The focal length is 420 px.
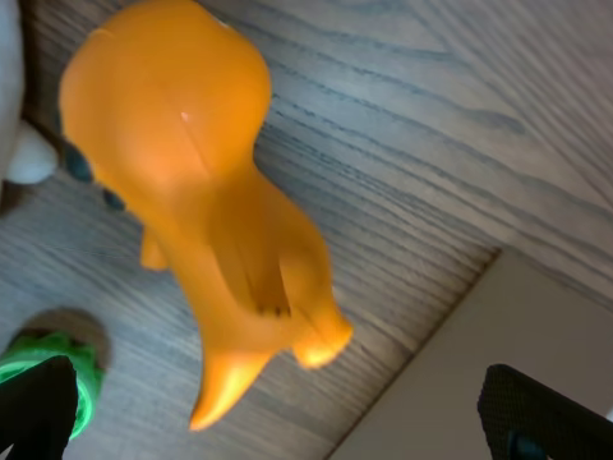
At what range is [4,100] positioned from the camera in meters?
0.13

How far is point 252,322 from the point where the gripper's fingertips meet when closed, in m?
0.04

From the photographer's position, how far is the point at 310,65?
0.18 meters

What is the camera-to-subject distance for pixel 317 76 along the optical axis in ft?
0.58

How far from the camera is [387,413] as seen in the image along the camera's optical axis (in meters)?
0.24

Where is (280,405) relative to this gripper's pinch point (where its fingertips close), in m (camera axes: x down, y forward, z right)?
(0.066, 0.140, -0.008)

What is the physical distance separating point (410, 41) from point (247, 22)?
0.07 m

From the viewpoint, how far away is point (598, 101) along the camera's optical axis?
0.683 ft

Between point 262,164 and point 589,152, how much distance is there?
6.54 inches

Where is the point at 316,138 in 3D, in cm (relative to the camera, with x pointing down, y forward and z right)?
(-4.1, 18.7, 0.4)

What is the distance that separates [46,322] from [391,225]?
0.17 meters

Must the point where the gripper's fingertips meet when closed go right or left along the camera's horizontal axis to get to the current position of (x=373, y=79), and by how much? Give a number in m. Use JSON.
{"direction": "right", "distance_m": 0.036}

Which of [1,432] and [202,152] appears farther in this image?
[202,152]

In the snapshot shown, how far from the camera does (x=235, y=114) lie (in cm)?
12.4

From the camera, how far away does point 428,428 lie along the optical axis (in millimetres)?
205

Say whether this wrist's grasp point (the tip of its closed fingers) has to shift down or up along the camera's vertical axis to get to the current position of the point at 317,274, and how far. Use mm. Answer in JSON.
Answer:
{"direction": "up", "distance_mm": 18}

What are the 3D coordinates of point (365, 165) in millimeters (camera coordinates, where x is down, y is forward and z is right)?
(-30, 196, 27)

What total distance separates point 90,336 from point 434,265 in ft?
0.59

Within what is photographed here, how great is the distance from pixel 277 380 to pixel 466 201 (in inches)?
5.43

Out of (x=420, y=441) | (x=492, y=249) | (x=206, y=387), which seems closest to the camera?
(x=206, y=387)

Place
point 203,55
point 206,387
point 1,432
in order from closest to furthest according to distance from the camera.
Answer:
point 1,432 < point 203,55 < point 206,387

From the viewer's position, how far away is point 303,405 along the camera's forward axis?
238 millimetres

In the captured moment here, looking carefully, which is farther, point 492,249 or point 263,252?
point 492,249

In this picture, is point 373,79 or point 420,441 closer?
point 373,79

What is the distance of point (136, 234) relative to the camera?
186mm

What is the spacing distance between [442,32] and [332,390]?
0.627 ft

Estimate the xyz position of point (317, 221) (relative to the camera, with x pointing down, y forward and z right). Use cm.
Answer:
(-0.4, 20.1, 0.5)
